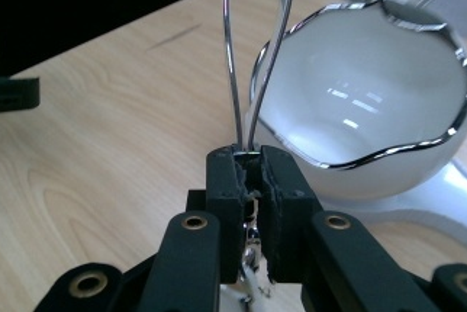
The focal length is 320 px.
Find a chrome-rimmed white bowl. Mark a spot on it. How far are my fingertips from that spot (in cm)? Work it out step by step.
Where the fingertips would meet: at (245, 180), depth ≈ 11.2 cm
Chrome-rimmed white bowl: at (367, 108), depth ≈ 23.7 cm
Ahead = object depth − fingertip depth = 23.7 − 11.2 = 12.5 cm
Right of the fingertips ≈ 10.2 cm
Down from the fingertips ≈ -4.6 cm
Distance = √(ahead² + right² + down²) = √(12.5² + 10.2² + (-4.6)²) = 16.8 cm
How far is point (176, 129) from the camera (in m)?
0.290
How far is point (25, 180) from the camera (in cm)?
25.3
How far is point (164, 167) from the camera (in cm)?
26.1
